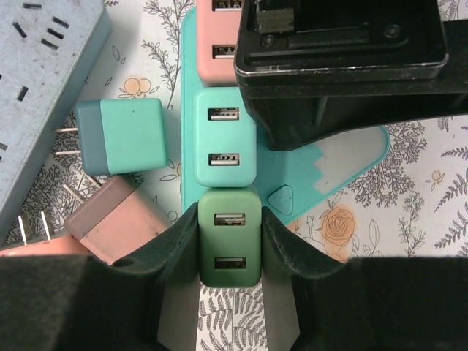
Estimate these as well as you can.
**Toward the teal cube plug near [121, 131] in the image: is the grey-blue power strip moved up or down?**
Down

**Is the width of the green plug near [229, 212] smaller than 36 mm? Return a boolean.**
True

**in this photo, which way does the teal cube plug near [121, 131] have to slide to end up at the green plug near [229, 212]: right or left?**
Right

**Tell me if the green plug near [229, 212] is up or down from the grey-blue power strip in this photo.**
Down

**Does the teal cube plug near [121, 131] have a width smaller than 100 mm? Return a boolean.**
True

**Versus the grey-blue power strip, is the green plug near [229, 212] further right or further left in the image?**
Right

